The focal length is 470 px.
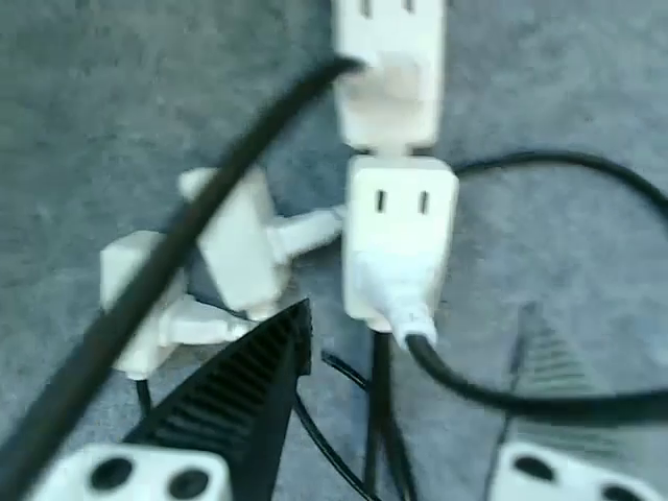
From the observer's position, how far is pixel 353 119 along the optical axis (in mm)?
134

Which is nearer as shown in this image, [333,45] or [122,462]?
[122,462]

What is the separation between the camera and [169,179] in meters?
0.174

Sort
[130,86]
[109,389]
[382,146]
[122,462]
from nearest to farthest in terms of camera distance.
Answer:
1. [122,462]
2. [382,146]
3. [130,86]
4. [109,389]

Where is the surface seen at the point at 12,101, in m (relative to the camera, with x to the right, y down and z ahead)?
(-0.120, -0.056, 0.176)

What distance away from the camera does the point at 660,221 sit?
5.81 inches

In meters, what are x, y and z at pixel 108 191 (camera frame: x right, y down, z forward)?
(-0.085, -0.023, 0.179)

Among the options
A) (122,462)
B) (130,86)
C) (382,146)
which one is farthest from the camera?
(130,86)

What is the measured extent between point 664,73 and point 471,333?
0.325ft

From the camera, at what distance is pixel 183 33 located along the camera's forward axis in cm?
15.8

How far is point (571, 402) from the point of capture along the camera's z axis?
0.087 m

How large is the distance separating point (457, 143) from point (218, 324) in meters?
0.106

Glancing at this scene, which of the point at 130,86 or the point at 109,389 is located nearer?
the point at 130,86

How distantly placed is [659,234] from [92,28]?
0.199 meters

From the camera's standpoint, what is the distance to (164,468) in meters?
0.073

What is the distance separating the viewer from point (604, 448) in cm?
7.9

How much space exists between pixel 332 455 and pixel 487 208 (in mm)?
119

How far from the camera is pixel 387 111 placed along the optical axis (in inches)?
5.21

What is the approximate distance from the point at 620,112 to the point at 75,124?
7.21 inches

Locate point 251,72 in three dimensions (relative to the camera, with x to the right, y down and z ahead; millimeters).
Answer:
(-27, -59, 157)

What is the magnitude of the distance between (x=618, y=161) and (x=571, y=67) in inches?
1.26

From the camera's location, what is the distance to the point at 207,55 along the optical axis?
6.24 inches

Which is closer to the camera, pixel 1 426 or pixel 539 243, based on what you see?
pixel 539 243
